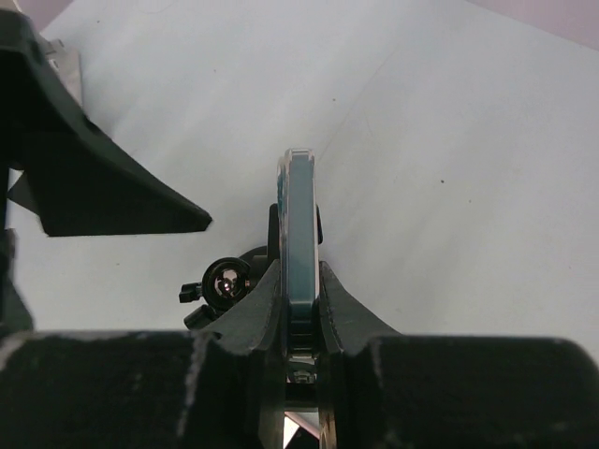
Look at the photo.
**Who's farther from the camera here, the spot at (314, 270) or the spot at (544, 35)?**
the spot at (544, 35)

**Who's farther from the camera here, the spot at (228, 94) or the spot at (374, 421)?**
the spot at (228, 94)

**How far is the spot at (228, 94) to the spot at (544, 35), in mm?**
371 millimeters

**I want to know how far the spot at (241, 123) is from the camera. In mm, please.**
417 millimeters

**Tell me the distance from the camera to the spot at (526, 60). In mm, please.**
408 millimeters

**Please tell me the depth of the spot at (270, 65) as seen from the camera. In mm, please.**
438 millimeters

